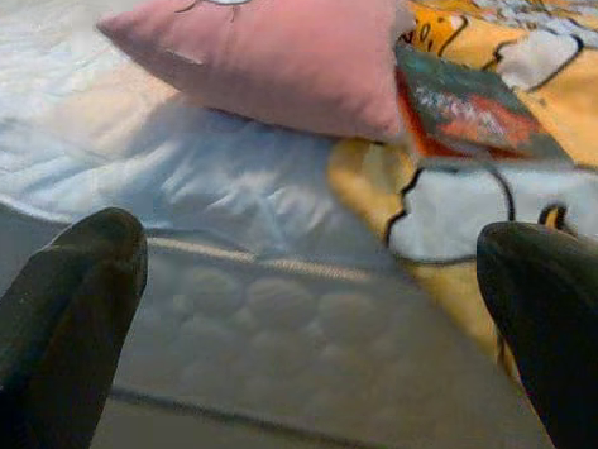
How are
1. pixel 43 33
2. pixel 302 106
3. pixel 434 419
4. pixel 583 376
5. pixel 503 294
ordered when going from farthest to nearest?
1. pixel 43 33
2. pixel 434 419
3. pixel 302 106
4. pixel 503 294
5. pixel 583 376

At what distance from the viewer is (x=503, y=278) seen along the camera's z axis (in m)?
0.10

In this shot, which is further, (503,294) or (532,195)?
(532,195)

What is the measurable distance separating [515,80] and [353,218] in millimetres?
286

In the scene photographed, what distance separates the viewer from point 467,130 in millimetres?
451

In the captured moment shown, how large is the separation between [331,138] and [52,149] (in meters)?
0.27

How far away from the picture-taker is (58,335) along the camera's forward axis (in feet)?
0.21

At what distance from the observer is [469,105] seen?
0.50 metres

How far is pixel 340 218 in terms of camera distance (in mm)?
451

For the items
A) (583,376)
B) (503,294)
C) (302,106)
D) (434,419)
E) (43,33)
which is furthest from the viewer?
(43,33)

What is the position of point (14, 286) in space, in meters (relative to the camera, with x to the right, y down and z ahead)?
(-0.039, 0.008, 0.069)

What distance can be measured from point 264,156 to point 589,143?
296 millimetres

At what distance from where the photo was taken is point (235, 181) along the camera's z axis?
467 mm

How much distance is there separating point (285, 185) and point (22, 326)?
40.4 centimetres

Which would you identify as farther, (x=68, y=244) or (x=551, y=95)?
(x=551, y=95)

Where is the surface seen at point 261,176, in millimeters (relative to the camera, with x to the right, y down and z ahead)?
(-35, -44, 466)

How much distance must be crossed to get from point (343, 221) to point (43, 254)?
384 millimetres

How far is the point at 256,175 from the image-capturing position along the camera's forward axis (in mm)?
467

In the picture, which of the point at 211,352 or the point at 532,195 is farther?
the point at 211,352

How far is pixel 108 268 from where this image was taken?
0.258 feet

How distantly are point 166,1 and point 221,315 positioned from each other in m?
0.30

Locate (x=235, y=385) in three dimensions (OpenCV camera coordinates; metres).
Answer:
(-0.069, 0.172, 0.564)

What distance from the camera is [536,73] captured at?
22.46 inches
